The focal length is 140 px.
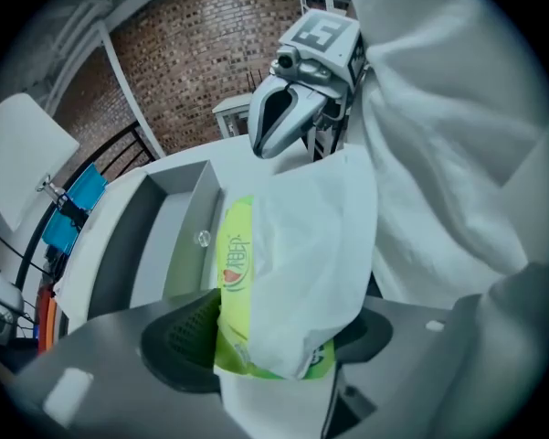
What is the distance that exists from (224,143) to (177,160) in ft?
0.50

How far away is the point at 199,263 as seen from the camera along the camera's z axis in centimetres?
14.2

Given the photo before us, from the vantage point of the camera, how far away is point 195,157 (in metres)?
0.33

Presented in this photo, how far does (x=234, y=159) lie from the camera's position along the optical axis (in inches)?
11.37

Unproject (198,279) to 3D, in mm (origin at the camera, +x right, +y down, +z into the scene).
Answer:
(-85, 67, 135)

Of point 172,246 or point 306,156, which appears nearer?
point 172,246

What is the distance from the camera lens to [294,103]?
0.431 feet

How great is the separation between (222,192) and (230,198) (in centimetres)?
2.5

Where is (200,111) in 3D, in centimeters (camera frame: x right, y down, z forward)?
(-95.7, -143.7, 139.9)

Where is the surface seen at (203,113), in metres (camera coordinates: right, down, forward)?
(-0.930, -1.412, 1.436)

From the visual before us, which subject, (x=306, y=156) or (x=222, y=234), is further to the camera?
(x=306, y=156)

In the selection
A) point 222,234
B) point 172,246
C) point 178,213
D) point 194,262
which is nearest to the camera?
point 222,234

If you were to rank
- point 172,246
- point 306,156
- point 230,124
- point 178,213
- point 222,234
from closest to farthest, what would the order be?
1. point 222,234
2. point 172,246
3. point 178,213
4. point 306,156
5. point 230,124

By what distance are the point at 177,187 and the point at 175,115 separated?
83.58 inches

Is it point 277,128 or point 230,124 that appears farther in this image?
point 230,124

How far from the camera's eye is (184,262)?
11.3 cm

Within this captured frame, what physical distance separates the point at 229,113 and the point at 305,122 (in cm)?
113.0

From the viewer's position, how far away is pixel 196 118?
1.47m

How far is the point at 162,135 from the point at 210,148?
219.2 cm

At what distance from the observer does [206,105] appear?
4.461 feet

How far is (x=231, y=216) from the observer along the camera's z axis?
0.374ft

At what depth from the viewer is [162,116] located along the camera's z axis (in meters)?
1.31

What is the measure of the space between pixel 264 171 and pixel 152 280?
248mm
